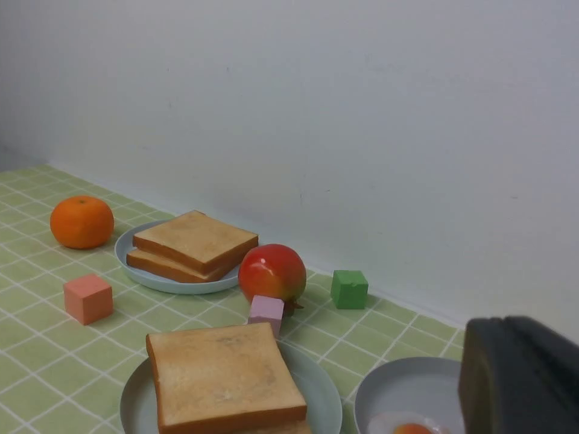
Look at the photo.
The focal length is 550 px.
Give me the depth of the spot at (x=129, y=319).
(A) 39.1in
(B) 23.0in
(B) 23.0in
The spot at (x=417, y=234) and the spot at (x=26, y=57): how much farther off is the second one?
(A) 5.4in
(B) 11.8in
(C) 8.0in
(B) 11.8in
How far is it from the spot at (x=26, y=57) over to the spot at (x=143, y=113)?
(A) 11.1in
(B) 29.9in
(C) 18.2in
(A) 11.1in
Is the camera closer to the spot at (x=143, y=113) than to the spot at (x=249, y=242)?
(A) Yes
(B) No
(B) No
Work out how far the spot at (x=325, y=117) is from the camera's viewpoint.
(A) 89.7in
(B) 48.7in
(C) 26.4in
(C) 26.4in
Less than 30in between the lens and the spot at (x=475, y=199)?
(A) Yes
(B) No
(A) Yes
How far is the spot at (x=249, y=242) away from the spot at (x=417, y=234)?
(A) 28.3in
(B) 8.5in
(C) 15.5in
(D) 4.7in
(B) 8.5in
